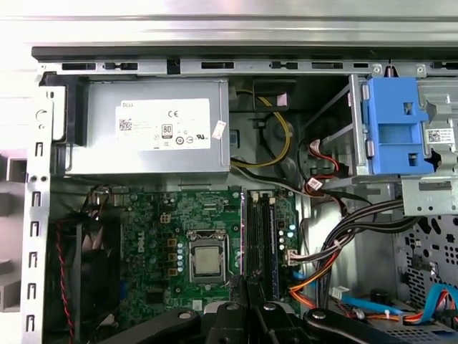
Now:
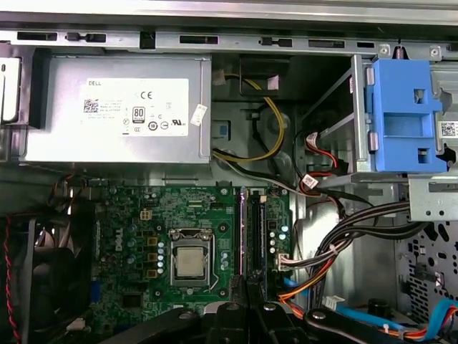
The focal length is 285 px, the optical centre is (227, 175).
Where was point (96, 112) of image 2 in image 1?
[130, 129]
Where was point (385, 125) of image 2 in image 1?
[380, 134]
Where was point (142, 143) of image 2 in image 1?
[171, 156]
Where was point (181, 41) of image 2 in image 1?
[202, 67]
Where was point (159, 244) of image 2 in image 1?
[179, 245]
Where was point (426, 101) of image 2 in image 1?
[414, 112]
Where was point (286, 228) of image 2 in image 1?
[293, 226]
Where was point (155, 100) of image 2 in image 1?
[181, 118]
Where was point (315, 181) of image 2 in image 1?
[320, 184]
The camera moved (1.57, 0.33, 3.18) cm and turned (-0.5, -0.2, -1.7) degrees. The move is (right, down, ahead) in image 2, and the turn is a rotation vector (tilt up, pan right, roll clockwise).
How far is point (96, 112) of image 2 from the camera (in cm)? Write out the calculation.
In image 1: (130, 129)
Lens distortion: small
Corrected for the turn = (130, 129) rotated by (0.5, 0.2, 1.7) degrees = (132, 124)
Disparity in x = 132 - 96 = 36 px
Pixels from centre = 132 - 227 = -95 px
Depth = (focal length · move right - pixels from centre · move ahead) / disparity = (285 · 1.57 - (-95) · 3.18) / 36 = (447.45 - (-302.1)) / 36 = 749.55 / 36 = 20.8 cm
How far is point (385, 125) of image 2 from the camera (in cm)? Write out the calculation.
In image 1: (380, 134)
Lens distortion: small
Corrected for the turn = (380, 134) rotated by (0.5, 0.2, 1.7) degrees = (383, 136)
Disparity in y = 136 - 125 = 11 px
Pixels from centre = 136 - 175 = -39 px
Depth = (focal length · move down - pixels from centre · move ahead) / disparity = (285 · 0.33 - (-39) · 3.18) / 11 = (94.05 - (-124.02)) / 11 = 218.07 / 11 = 19.8 cm
